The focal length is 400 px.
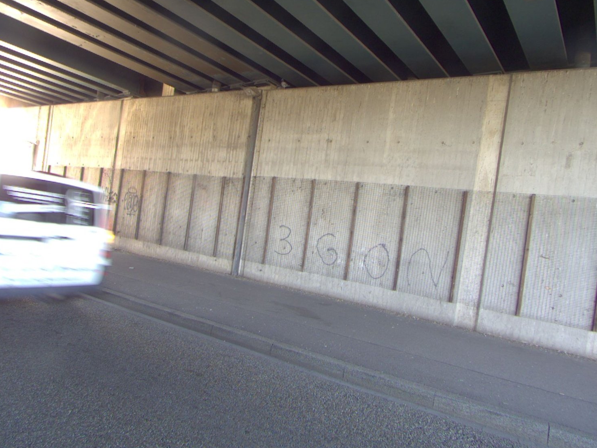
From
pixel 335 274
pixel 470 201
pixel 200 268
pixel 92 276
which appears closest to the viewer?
pixel 92 276

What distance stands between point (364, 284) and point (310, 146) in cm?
322

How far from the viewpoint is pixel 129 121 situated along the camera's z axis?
12425mm

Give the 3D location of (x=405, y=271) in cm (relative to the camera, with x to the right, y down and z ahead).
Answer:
(209, 89, 786)

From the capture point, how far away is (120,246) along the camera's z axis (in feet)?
18.5

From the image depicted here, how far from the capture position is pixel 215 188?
10.4 m

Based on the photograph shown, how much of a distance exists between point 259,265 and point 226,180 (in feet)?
7.62

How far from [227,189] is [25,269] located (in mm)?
5984

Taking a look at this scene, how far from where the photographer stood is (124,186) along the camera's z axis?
1231cm

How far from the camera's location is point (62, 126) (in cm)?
1431

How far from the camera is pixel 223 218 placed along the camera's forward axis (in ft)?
33.5

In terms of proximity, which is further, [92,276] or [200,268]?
[200,268]

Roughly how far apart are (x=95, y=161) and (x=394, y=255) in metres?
10.4

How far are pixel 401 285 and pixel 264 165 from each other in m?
4.23

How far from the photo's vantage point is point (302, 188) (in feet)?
29.9

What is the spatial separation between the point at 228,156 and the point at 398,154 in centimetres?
440

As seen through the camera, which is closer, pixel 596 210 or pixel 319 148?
pixel 596 210

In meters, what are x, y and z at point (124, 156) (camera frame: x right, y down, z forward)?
(-5.44, -2.03, 12.42)

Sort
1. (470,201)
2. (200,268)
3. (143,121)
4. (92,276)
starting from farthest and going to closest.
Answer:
(143,121), (200,268), (470,201), (92,276)

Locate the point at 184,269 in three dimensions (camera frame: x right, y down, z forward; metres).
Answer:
(-2.91, 1.11, 10.06)

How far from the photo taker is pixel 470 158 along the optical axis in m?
7.44

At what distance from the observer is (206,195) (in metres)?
10.6

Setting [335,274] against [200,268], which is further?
[200,268]
